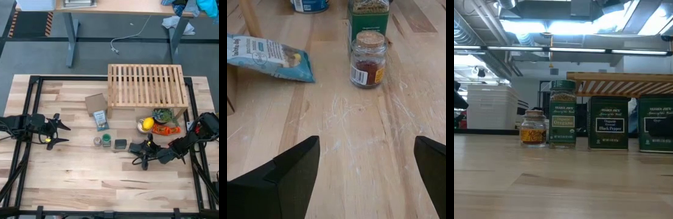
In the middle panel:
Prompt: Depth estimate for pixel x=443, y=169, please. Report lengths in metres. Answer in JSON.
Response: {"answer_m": 0.076}

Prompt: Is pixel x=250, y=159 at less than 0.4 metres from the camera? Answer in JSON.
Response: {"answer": true}

